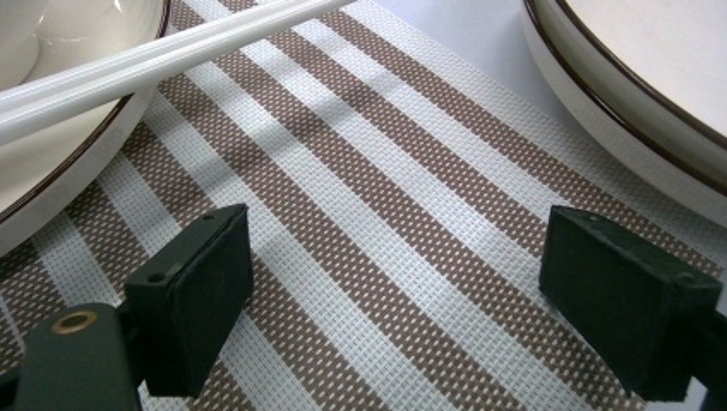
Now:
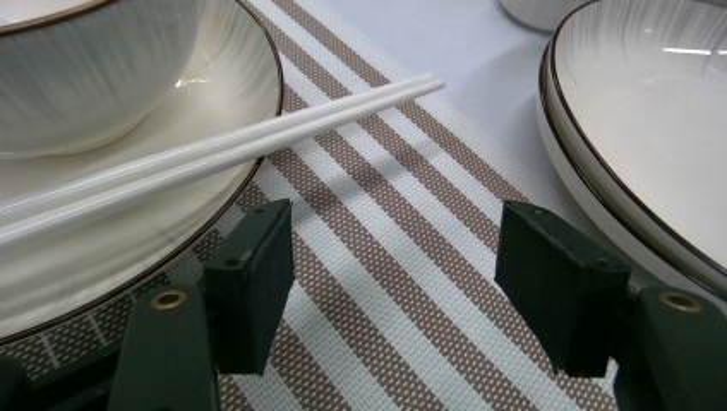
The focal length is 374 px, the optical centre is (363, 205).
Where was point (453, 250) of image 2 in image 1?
[414, 206]
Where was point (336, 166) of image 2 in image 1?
[266, 116]
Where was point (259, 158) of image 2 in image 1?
[121, 100]
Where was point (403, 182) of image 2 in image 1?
[351, 126]
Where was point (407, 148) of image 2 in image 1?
[357, 84]
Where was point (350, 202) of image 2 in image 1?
[281, 157]
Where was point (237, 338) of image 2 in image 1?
on the gripper
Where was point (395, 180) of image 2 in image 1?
[340, 125]
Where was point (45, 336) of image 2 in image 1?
out of view
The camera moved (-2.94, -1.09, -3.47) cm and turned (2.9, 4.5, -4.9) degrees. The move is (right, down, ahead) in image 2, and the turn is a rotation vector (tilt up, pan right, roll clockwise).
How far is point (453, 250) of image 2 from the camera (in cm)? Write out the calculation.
Same point in image 1: (414, 206)
Lens distortion: small
Corrected for the turn = (414, 206) rotated by (-2.9, -4.5, 4.9) degrees = (383, 228)
Parallax in x = 383 - 453 = -70 px
Pixels from centre = 383 - 363 = 20 px
Depth = (focal length * move right - pixels from centre * move ahead) / parallax = (374 * (-2.94) - 20 * (-3.47)) / (-70) = (-1099.56 - (-69.4)) / (-70) = -1030.16 / (-70) = 14.7 cm
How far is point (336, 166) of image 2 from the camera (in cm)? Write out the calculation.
Same point in image 1: (266, 116)
Lens distortion: small
Corrected for the turn = (266, 116) rotated by (-2.9, -4.5, 4.9) degrees = (243, 125)
Parallax in x = 243 - 336 = -93 px
Pixels from centre = 243 - 363 = -120 px
Depth = (focal length * move right - pixels from centre * move ahead) / parallax = (374 * (-2.94) - (-120) * (-3.47)) / (-93) = (-1099.56 - 416.4) / (-93) = -1515.96 / (-93) = 16.3 cm
